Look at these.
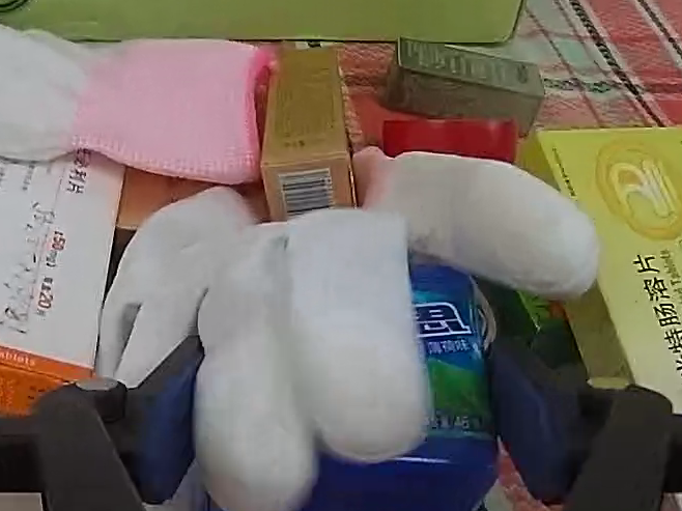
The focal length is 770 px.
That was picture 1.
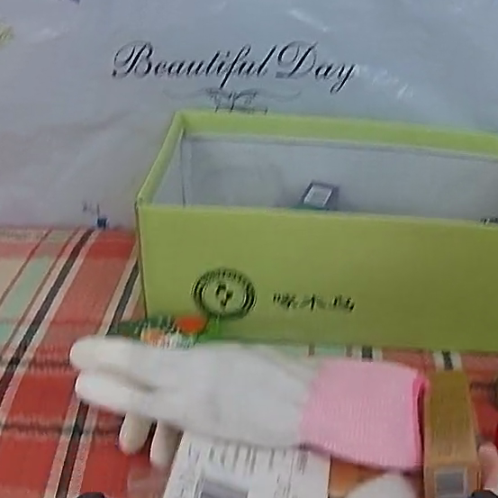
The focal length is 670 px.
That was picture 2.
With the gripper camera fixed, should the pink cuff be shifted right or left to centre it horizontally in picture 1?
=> right
